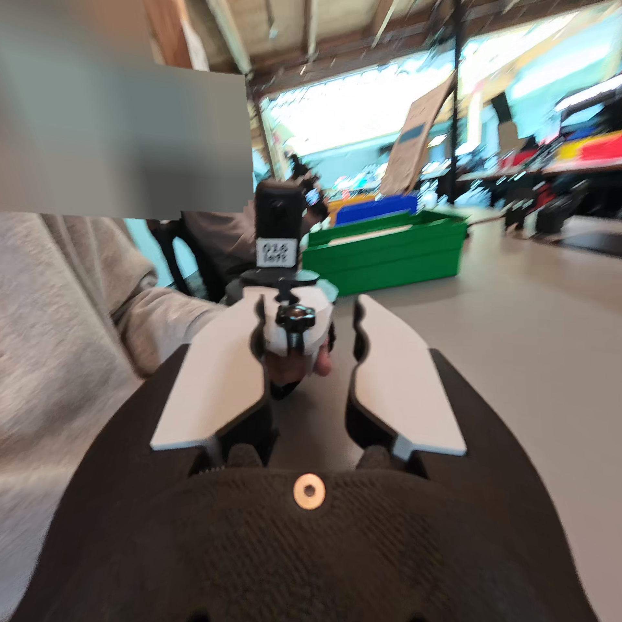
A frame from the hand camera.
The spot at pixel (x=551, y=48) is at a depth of 465.0 cm.
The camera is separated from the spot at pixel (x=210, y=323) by 10.3 cm.
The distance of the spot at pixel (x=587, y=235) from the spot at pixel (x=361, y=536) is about 73.4 cm.
